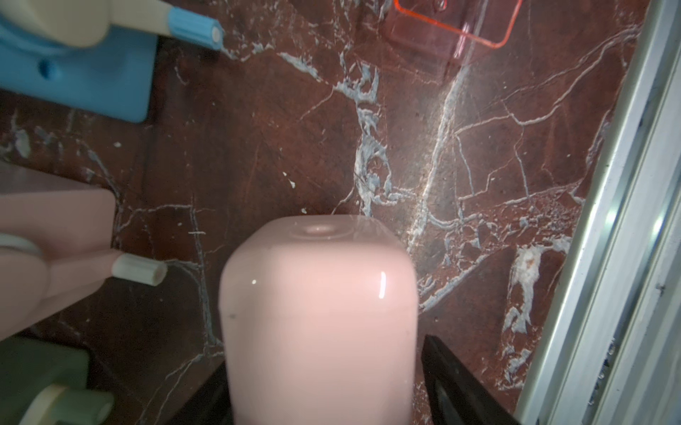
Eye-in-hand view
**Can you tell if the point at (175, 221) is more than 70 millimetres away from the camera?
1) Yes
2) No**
1

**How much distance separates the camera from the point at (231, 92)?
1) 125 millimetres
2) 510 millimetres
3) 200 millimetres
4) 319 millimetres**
1

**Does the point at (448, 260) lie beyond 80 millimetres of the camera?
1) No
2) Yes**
2

